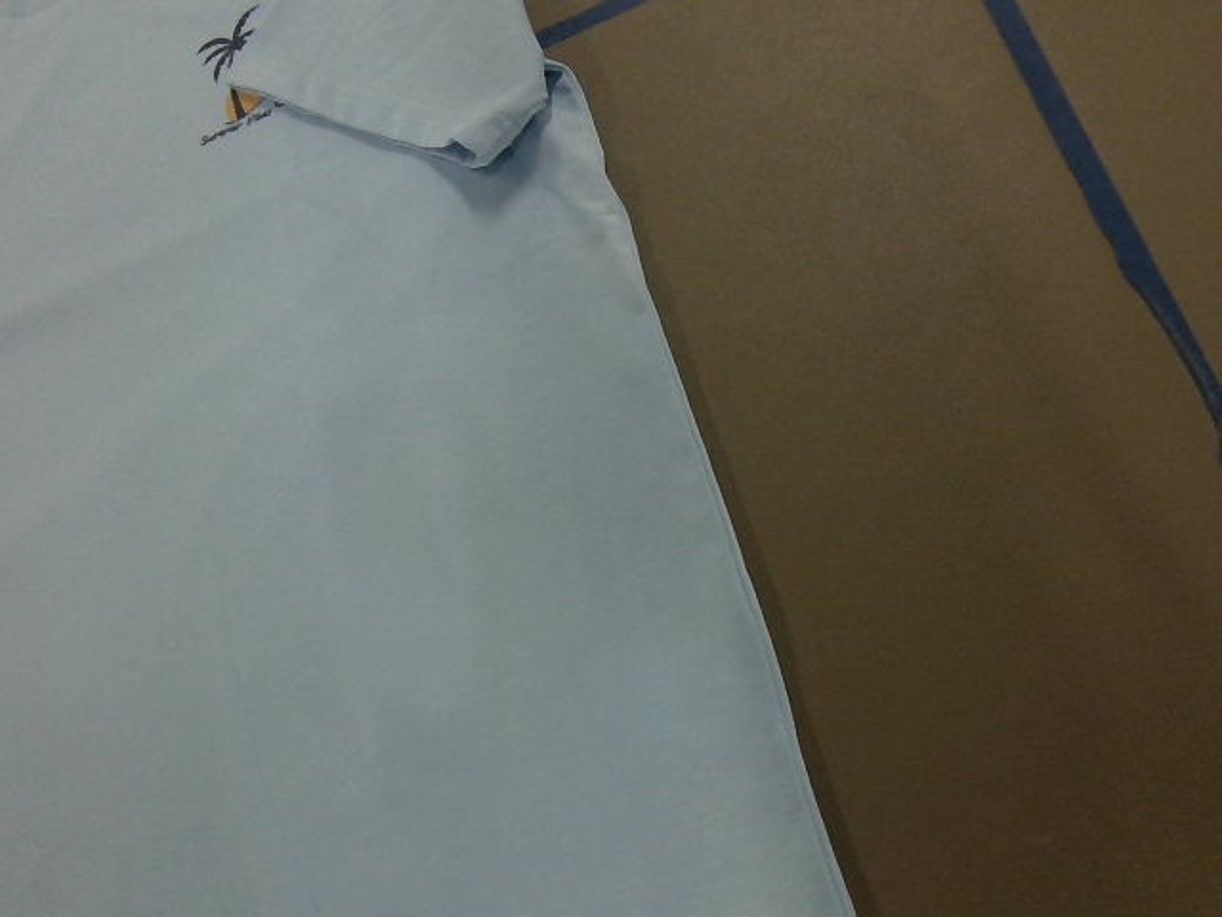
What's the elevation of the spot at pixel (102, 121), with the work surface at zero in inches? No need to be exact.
Approximately 0 inches
